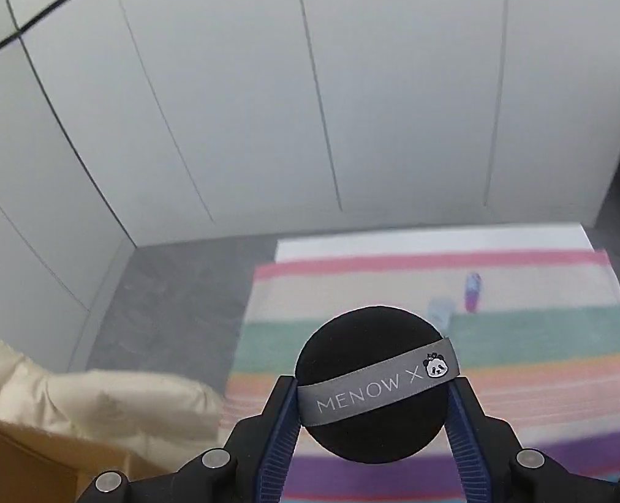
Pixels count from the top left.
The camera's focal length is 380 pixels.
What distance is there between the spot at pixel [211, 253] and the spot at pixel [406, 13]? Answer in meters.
1.022 m

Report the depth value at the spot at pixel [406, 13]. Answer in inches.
28.9 in

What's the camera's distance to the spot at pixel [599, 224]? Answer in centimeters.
107.6 cm

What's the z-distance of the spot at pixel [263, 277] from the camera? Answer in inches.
24.0 in

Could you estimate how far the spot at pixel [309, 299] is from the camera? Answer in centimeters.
56.1 cm

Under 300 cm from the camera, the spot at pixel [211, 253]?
Yes

